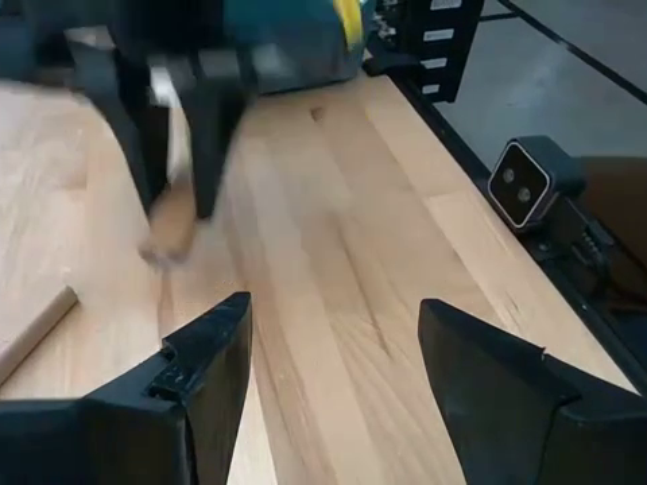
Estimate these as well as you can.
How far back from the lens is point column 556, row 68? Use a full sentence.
Point column 556, row 68 has a depth from the camera of 203.7 centimetres.
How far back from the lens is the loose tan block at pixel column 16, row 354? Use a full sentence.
The loose tan block at pixel column 16, row 354 has a depth from the camera of 22.1 centimetres.
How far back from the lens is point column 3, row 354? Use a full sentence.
Point column 3, row 354 has a depth from the camera of 21.7 centimetres.
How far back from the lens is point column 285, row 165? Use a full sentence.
Point column 285, row 165 has a depth from the camera of 33.9 centimetres.
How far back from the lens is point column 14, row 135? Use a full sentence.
Point column 14, row 135 has a depth from the camera of 35.9 centimetres.
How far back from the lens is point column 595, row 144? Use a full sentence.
Point column 595, row 144 has a depth from the camera of 164.5 centimetres.
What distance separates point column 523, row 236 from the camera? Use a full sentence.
Measured from the camera, point column 523, row 236 is 28.8 centimetres away.
